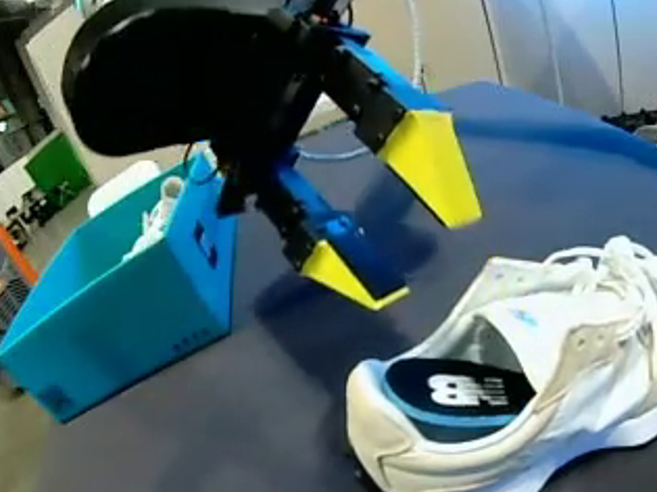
**Question:** Camera-to-spot at pixel (512, 103) range? Measure in metres. No need to be exact.
**Answer:** ~0.83 metres

**Question:** What's the distance from my viewpoint to the spot at pixel (144, 465)? Measure in metres. No need to be exact.
**Answer:** ~0.37 metres

**Question:** The spot at pixel (512, 103) is how far from the spot at pixel (505, 128)? Measure in metres. No need to be exact.
**Answer:** ~0.16 metres

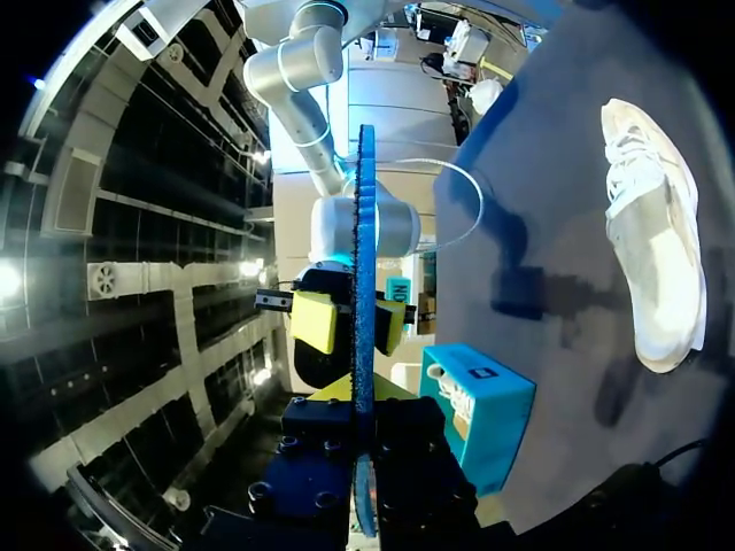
**Question:** Camera-to-spot at pixel (206, 308) range? Measure in metres. No need to be exact.
**Answer:** ~4.48 metres

**Question:** What's the distance from my viewpoint to the spot at pixel (431, 156)? Measure in metres. No need to be exact.
**Answer:** ~2.07 metres

**Question:** The spot at pixel (211, 214) is how far from the spot at pixel (465, 352)? Measure in metres. No need to be exact.
**Answer:** ~5.61 metres

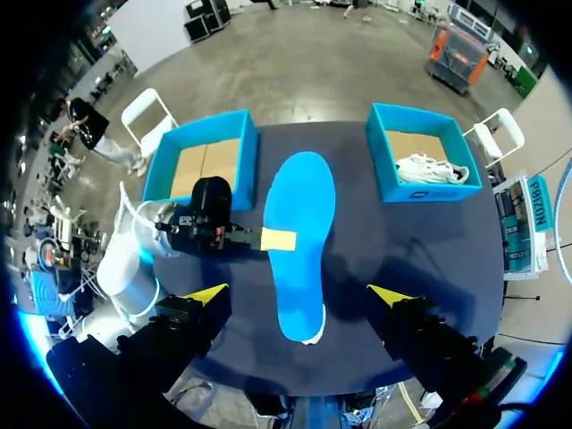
**Question:** Camera-to-spot at pixel (231, 72) range? Measure in metres. No need to be exact.
**Answer:** ~1.91 metres

**Question:** What's the distance from my viewpoint to the spot at pixel (223, 268)? Measure in metres. No need to be exact.
**Answer:** ~0.54 metres

**Question:** The spot at pixel (197, 160) is how far from the spot at pixel (447, 226)? Measure in metres. No need to be exact.
**Answer:** ~0.96 metres

